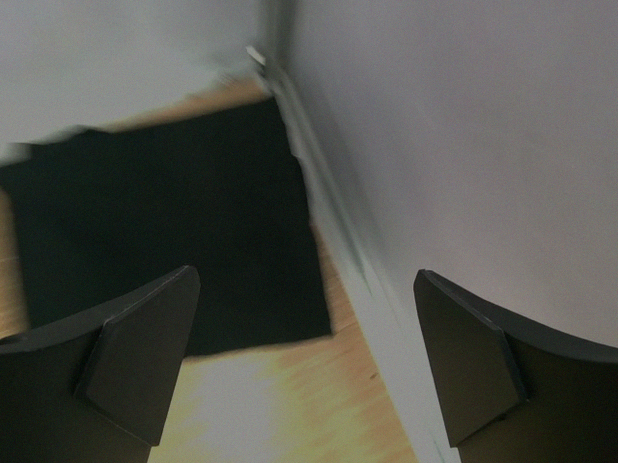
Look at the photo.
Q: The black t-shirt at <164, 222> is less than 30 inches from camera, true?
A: yes
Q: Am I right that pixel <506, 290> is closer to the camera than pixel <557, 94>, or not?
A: no
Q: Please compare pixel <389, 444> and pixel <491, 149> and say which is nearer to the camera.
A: pixel <491, 149>
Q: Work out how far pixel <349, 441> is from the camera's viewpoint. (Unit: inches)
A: 15.4 inches
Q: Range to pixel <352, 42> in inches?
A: 11.1 inches
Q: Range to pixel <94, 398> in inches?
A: 3.1 inches
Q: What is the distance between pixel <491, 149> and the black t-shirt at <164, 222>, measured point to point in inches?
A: 11.3 inches
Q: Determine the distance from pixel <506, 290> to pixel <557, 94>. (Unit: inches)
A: 4.6 inches
